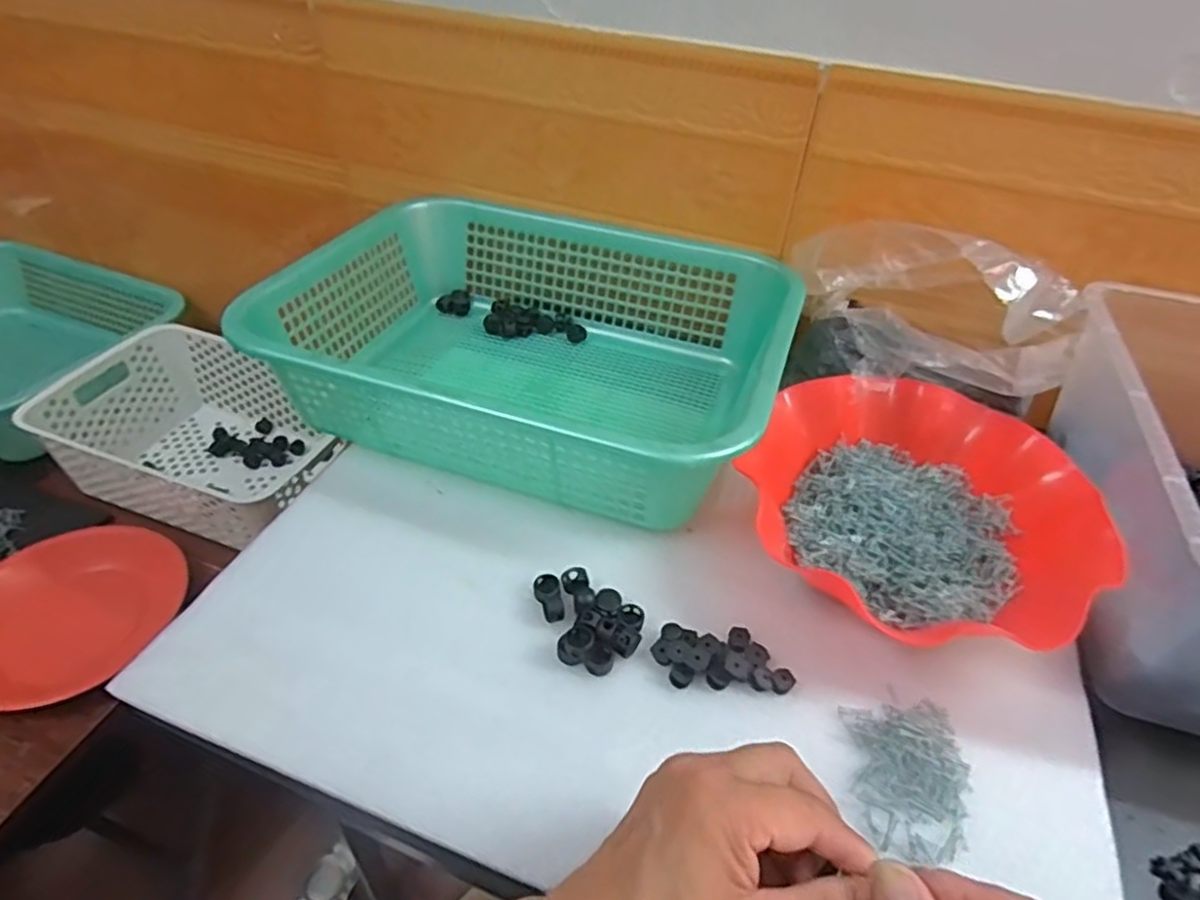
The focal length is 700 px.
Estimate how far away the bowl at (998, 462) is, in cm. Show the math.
Edges: (773, 404), (1089, 615)
Real size ≈ 25.4 cm
Apparent size = √((1089 − 773)² + (615 − 404)²) = 380 px
Depth = focal length × real size ÷ apparent size = 700 × 25.4 ÷ 380 = 46.8 cm
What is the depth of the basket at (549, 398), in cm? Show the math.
Edges: (248, 288), (763, 435)
Real size ≈ 43.7 cm
Apparent size = √((763 − 248)² + (435 − 288)²) = 536 px
Depth = focal length × real size ÷ apparent size = 700 × 43.7 ÷ 536 = 57.1 cm
